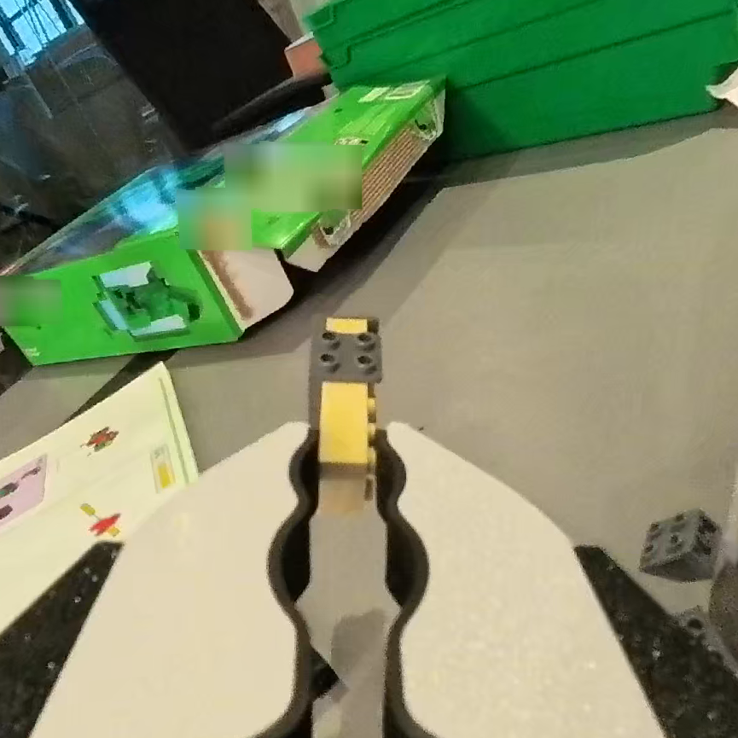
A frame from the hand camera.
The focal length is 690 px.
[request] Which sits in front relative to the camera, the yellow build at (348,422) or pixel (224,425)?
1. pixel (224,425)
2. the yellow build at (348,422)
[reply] 2
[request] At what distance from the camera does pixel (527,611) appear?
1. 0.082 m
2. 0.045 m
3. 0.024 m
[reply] 1
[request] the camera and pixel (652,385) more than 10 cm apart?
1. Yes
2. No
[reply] 1
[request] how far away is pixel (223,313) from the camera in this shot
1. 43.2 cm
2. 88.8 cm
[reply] 1
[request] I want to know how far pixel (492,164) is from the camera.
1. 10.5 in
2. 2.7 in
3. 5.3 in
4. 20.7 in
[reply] 4
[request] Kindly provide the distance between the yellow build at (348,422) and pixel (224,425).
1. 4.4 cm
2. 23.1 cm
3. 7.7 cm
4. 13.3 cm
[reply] 2
